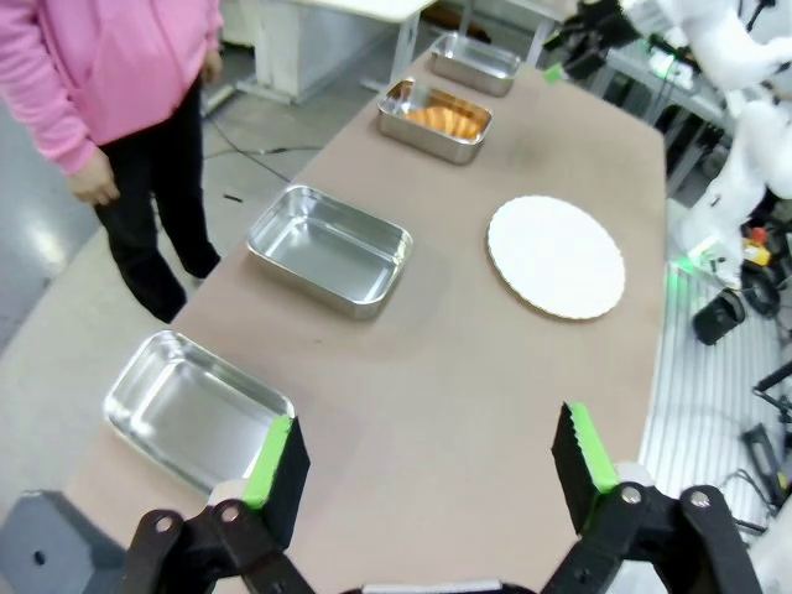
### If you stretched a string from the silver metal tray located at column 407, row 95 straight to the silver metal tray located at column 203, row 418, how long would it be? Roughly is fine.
Looks like 64 centimetres.

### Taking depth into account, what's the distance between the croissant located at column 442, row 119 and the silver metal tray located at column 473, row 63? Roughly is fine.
Approximately 31 centimetres.

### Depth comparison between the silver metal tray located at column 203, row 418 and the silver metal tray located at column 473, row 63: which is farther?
The silver metal tray located at column 473, row 63 is the more distant one.

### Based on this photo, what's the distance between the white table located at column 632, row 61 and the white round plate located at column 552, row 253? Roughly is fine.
I'd say 118 centimetres.

